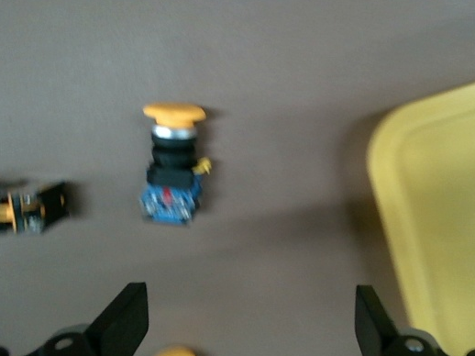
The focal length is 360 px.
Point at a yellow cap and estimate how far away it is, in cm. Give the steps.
Position in the image: (171, 115)
Opposite edges: (147, 115), (205, 115)
Size in the image = 205 - 147 = 58 px
Real size ≈ 3.8 cm
Distance = focal length · real size / size in the image = 360 · 3.8 / 58 = 23.6 cm
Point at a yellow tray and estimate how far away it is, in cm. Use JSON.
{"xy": [469, 162], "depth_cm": 25.0}
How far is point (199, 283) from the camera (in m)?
0.279
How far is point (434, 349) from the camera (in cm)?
10.4
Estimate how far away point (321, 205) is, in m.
0.262
